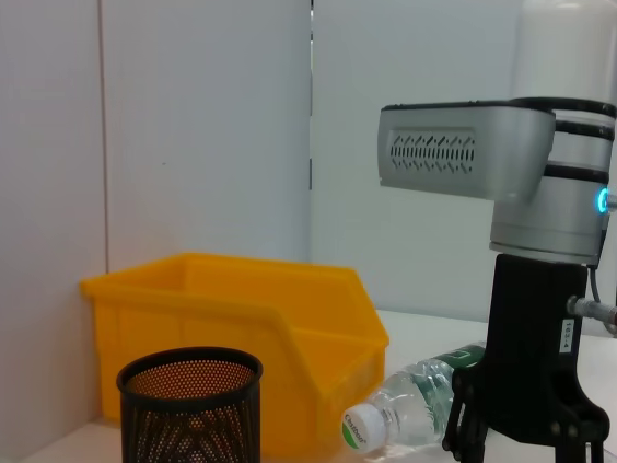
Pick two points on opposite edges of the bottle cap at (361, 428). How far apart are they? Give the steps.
Physical size ≈ 3.2 cm
Endpoints: (342, 435), (384, 421)
Size in the image = √((384 − 342)² + (435 − 421)²) = 44 px
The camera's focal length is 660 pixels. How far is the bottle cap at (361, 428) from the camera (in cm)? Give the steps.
Depth = focal length × physical size / size in the image = 660 × 3.2 / 44 = 48.0 cm
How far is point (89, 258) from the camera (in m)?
0.543
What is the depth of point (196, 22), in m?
0.666
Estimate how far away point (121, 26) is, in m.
0.565
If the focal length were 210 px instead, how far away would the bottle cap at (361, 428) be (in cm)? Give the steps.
Depth = focal length × physical size / size in the image = 210 × 3.2 / 44 = 15.3 cm
